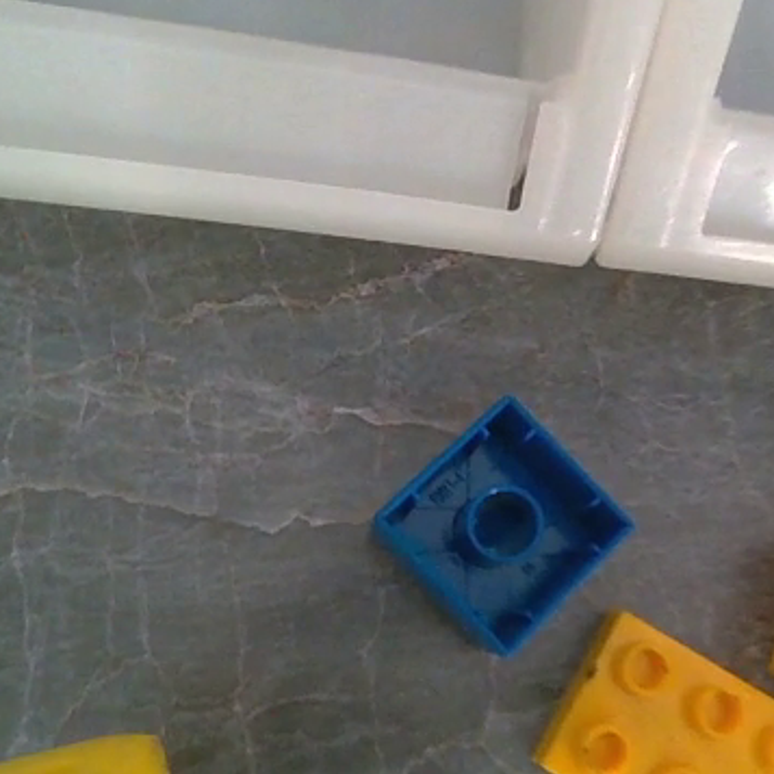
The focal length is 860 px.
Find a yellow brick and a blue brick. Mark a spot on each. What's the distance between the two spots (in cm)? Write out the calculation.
Yellow brick: pixel (655, 733), depth ≈ 15.4 cm
Blue brick: pixel (501, 523), depth ≈ 15.2 cm
Difference across the image ≈ 4.7 cm
Depth difference = 15.4 - 15.2 = 0.2 cm
Straight-line distance = sqrt(difference across the image^2 + depth difference^2) = sqrt(4.7^2 + 0.2^2) = 4.7 cm
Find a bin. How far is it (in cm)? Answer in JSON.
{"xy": [419, 89], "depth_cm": 12.9}
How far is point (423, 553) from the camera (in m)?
0.150
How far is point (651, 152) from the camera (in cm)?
13.5
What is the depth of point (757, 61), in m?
0.193
